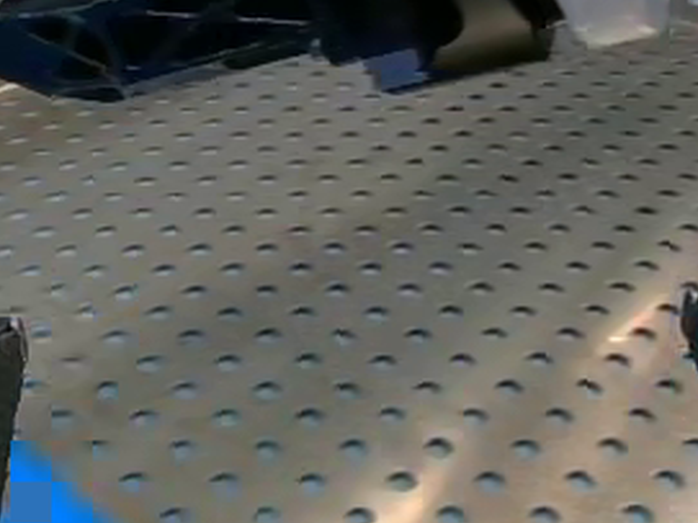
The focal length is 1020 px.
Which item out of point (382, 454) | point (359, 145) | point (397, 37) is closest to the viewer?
point (397, 37)

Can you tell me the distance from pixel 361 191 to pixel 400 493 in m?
0.132

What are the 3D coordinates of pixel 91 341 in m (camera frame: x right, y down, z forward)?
(-0.073, 0.022, 0.283)

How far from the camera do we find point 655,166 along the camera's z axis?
14.89 inches

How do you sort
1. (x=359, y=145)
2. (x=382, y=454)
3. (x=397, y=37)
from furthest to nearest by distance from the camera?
(x=359, y=145) → (x=382, y=454) → (x=397, y=37)

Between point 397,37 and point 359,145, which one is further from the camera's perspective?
point 359,145

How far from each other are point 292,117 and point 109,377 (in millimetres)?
152

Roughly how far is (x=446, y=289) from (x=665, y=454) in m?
0.079

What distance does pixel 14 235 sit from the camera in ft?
1.048

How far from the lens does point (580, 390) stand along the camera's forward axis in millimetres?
282

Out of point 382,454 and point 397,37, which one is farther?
point 382,454

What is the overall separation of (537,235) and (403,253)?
46 mm

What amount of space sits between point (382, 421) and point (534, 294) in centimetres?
7.1

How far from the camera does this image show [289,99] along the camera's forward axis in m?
0.400

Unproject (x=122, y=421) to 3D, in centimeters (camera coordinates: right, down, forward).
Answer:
(-5.9, 4.1, 25.9)

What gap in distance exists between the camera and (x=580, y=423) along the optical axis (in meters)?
0.269

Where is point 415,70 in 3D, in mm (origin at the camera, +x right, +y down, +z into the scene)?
(9, -28, 148)

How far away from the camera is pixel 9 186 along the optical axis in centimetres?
34.2

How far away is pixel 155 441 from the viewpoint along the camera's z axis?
0.255 metres

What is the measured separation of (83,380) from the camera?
270 millimetres

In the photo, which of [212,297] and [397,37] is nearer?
[397,37]

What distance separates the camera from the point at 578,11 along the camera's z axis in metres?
0.133

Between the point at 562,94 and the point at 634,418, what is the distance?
18.0 cm
